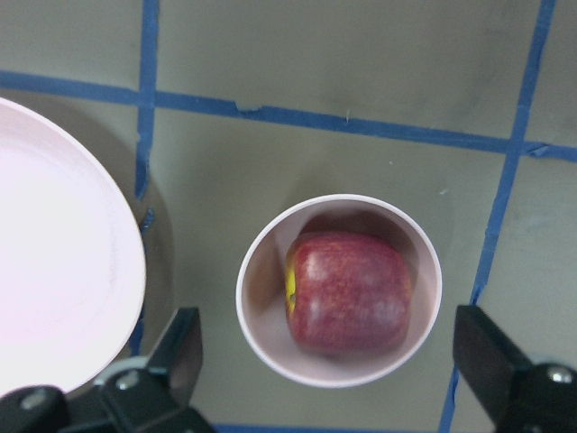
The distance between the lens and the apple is 225 millimetres.
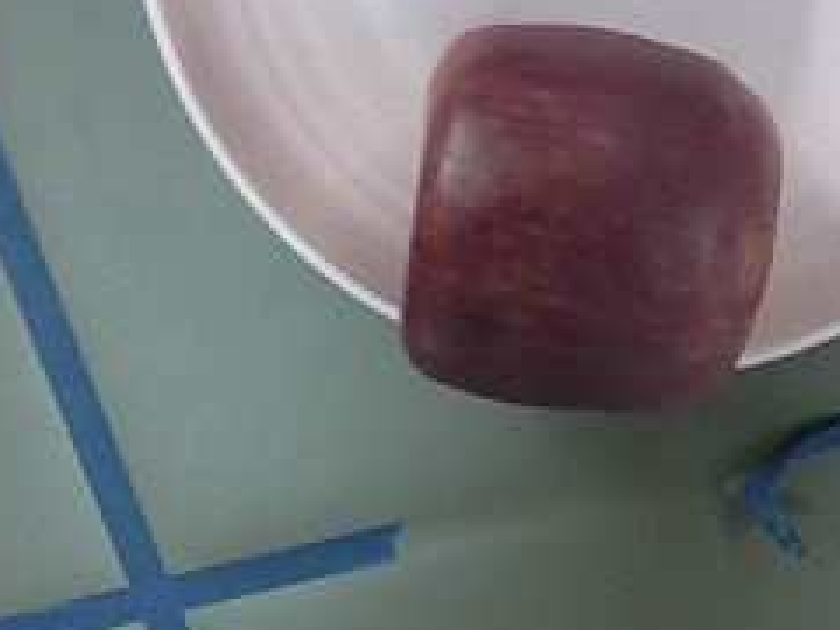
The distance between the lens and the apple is 291 millimetres.
